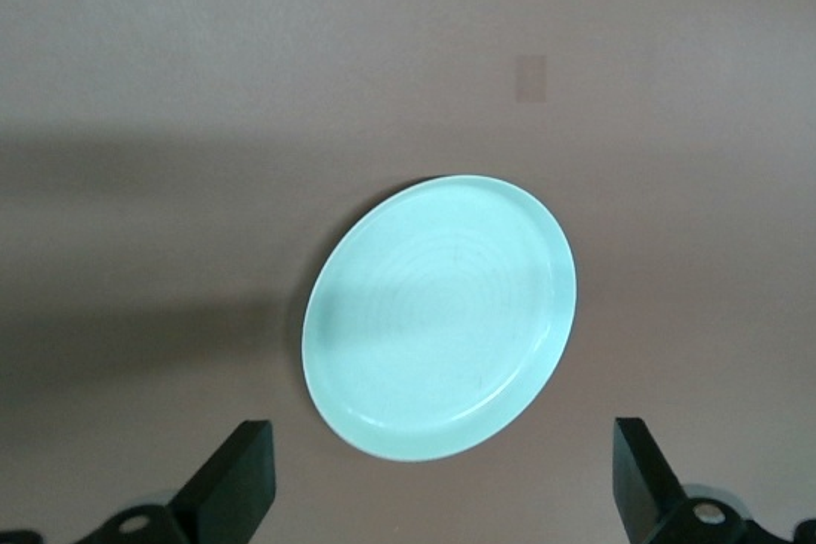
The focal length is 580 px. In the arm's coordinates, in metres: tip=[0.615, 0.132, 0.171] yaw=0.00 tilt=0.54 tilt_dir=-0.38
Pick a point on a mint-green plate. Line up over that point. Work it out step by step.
Mint-green plate: at (440, 308)
Where the gripper would land: (305, 254)
Gap right in the image ≈ 0.079 m
Gap up in the image ≈ -0.050 m
Image right, in the arm's axes = (cos(yaw), sin(yaw)) = (cos(0.00), sin(0.00)) = (1.000, 0.000)
Image up, in the arm's axes = (-sin(yaw), cos(yaw)) = (0.000, 1.000)
Move = gap right · image right + gap up · image up = 0.079 · (1.000, 0.000) + (-0.050) · (0.000, 1.000) = (0.079, -0.050) m
New position = tip + move = (0.615, 0.132) + (0.079, -0.050) = (0.694, 0.082) m
Length of the move = √(0.079² + (-0.050)²) = 0.093 m
Already lined up (within 0.02 m)? 0.093 ≥ 0.02, so no
